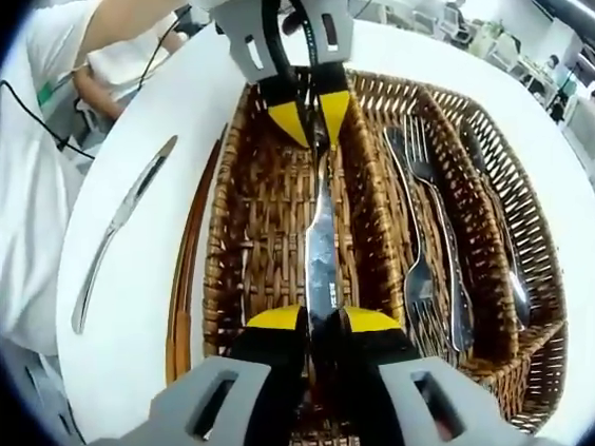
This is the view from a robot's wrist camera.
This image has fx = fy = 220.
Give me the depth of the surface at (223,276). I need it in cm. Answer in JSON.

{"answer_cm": 10.4}

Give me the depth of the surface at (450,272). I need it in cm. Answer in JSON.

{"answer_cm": 12.8}

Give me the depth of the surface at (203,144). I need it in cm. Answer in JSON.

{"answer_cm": 18.3}

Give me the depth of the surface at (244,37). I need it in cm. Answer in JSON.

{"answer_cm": 9.8}

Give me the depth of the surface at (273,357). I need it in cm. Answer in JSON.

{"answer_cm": 6.5}

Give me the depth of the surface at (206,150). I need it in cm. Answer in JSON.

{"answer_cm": 18.0}

